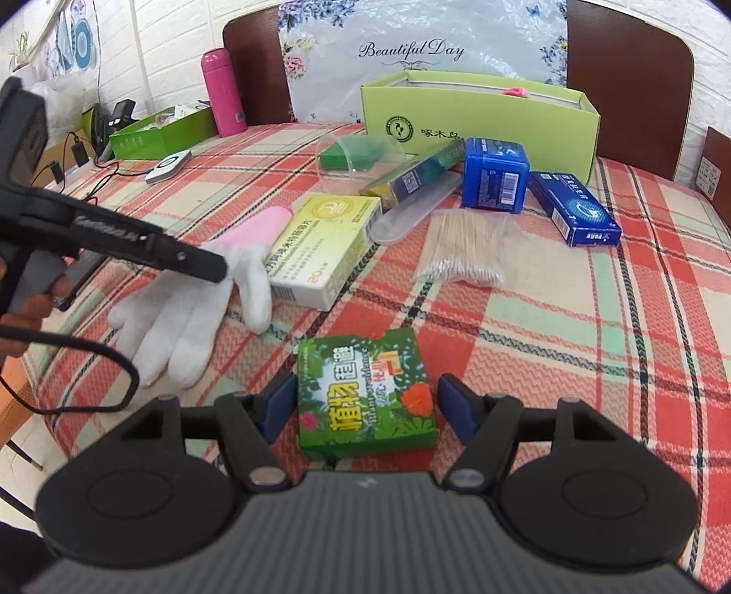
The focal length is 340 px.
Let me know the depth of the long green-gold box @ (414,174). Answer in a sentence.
From the lens, the long green-gold box @ (414,174) is about 283 millimetres away.

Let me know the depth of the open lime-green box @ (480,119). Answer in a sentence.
From the lens, the open lime-green box @ (480,119) is about 316 millimetres away.

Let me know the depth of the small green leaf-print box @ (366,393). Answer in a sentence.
From the lens, the small green leaf-print box @ (366,393) is about 134 millimetres away.

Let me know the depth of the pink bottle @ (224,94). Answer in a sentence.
From the lens, the pink bottle @ (224,94) is about 542 millimetres away.

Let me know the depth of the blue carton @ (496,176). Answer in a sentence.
From the lens, the blue carton @ (496,176) is about 262 millimetres away.

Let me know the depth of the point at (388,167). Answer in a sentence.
From the lens, the point at (388,167) is about 364 millimetres away.

